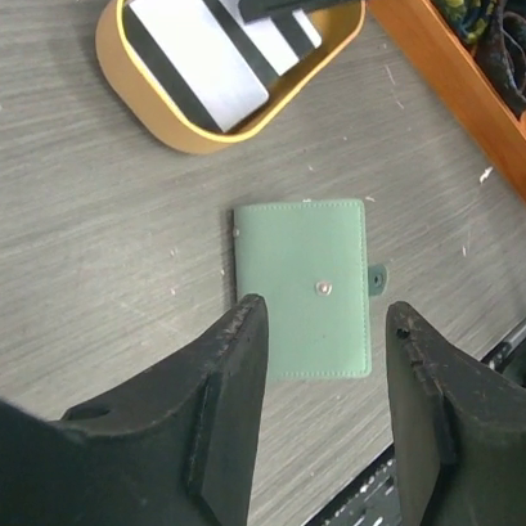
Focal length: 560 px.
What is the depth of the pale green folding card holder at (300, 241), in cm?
32.5
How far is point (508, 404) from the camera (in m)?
0.073
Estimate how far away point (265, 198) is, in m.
0.368
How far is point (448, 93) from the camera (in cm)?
50.0
